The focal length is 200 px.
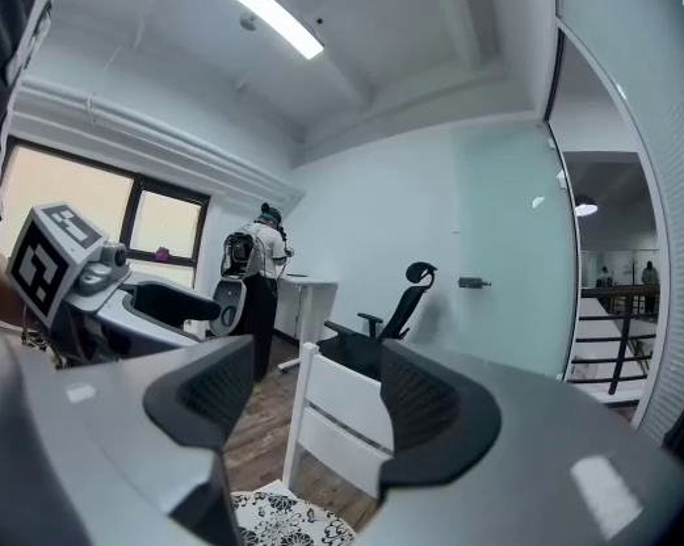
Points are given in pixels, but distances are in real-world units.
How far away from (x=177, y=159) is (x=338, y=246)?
2073mm

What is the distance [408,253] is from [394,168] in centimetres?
89.3

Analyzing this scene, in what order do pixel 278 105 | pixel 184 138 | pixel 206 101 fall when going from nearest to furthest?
pixel 184 138 → pixel 206 101 → pixel 278 105

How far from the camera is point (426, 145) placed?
164.7cm

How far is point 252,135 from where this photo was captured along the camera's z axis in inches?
83.70

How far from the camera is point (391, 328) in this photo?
1.29 metres

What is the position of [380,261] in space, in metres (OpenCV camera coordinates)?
(0.368, -0.104, 1.904)

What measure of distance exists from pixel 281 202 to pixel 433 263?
88.99 inches

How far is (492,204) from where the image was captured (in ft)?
4.40

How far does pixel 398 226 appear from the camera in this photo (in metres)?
1.81

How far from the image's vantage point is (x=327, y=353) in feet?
4.88

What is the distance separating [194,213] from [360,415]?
278.1 centimetres

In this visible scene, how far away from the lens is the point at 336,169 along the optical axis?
7.457 feet

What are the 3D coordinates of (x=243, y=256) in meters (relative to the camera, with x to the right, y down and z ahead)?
(-0.810, -0.123, 1.502)

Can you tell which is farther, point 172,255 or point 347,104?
point 347,104

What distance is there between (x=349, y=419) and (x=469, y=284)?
139.1 centimetres

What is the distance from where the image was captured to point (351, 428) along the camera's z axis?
1.071ft

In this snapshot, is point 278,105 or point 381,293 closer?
point 381,293

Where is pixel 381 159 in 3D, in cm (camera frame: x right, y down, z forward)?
(45.4, -121.6, 192.5)

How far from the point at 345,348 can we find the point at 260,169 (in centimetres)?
204.5

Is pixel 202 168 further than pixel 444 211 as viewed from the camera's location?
Yes

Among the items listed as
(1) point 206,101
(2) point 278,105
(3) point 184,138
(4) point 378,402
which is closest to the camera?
(4) point 378,402

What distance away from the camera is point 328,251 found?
7.422ft
